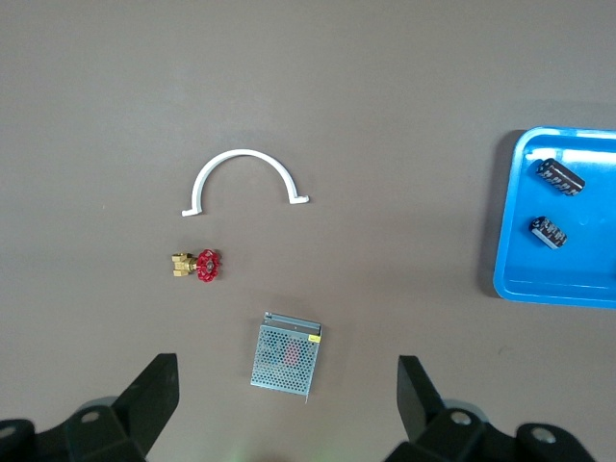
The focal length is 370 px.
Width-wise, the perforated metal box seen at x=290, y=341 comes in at 10 cm.
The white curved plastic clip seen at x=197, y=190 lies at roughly 58 cm from the camera.
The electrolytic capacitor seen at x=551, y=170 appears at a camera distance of 54 cm.
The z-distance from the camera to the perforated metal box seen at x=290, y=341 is 60 cm.
